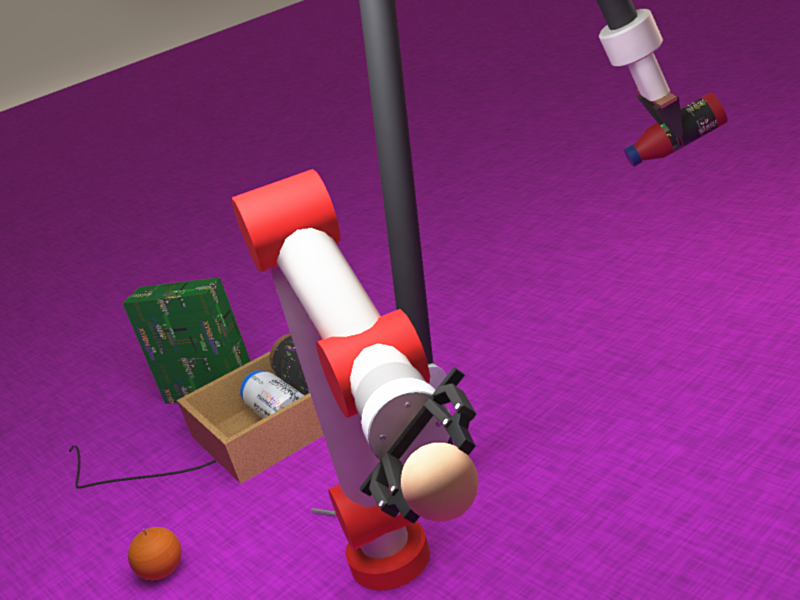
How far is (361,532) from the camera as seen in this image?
1090 mm

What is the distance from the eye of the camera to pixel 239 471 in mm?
1400

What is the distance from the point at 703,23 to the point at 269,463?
8.152 ft

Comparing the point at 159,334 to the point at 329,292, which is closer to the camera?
the point at 329,292

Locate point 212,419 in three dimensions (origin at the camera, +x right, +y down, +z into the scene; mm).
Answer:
(-318, 203, 1568)

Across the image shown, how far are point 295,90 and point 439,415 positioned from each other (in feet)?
10.95

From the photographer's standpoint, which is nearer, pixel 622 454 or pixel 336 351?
pixel 336 351

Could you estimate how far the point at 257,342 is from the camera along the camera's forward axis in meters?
1.83

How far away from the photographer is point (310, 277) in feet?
2.89

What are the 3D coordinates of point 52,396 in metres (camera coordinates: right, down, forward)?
(-0.690, 0.192, 1.839)

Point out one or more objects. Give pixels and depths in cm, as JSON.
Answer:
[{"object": "box", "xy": [186, 334], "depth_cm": 160.1}, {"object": "bottle", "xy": [692, 129], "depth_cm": 129.4}]

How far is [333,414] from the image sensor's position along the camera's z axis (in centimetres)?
101.9

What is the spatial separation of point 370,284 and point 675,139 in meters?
0.81

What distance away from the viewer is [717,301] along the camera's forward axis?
1539 mm

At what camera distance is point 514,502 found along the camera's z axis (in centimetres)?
121.5

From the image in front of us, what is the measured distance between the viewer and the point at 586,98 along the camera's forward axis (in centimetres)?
275.1

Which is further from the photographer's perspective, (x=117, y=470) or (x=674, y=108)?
(x=117, y=470)

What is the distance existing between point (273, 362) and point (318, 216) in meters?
0.70
